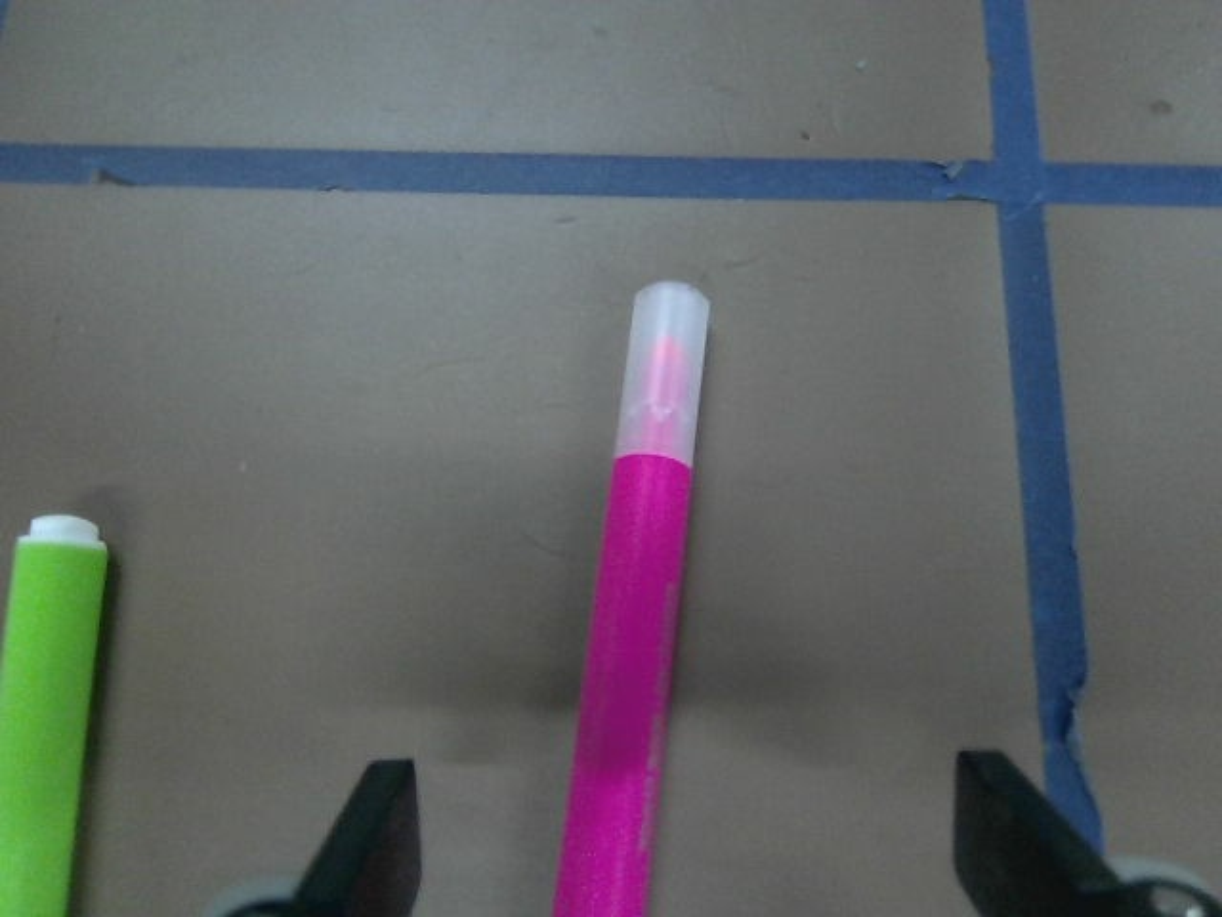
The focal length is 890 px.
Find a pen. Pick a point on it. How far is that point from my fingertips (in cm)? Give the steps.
Where the fingertips would meet: at (680, 778), depth: about 16.0 cm
Pen: at (631, 658), depth: about 15.9 cm
Forward = object depth - fingertip depth = 15.9 - 16.0 = -0.1 cm
Right of the fingertips: about -0.9 cm
Down from the fingertips: about -2.2 cm
Distance = sqrt(forward^2 + right^2 + down^2) = sqrt((-0.1)^2 + (-0.9)^2 + (-2.2)^2) = 2.4 cm
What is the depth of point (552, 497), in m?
0.18
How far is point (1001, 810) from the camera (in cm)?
12.7
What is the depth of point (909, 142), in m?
0.20
